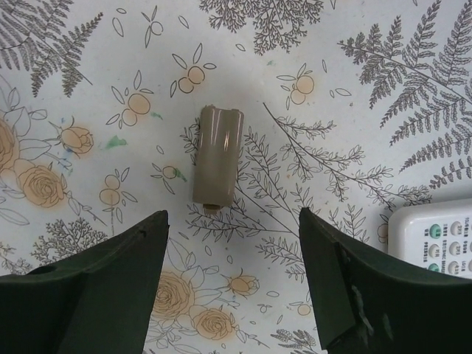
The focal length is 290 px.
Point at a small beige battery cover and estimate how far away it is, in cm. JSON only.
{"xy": [220, 125], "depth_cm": 16.7}
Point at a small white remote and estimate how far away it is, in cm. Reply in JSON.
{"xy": [428, 234], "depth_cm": 16.2}
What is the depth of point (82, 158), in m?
0.17
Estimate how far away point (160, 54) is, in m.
0.16
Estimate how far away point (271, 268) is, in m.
0.19
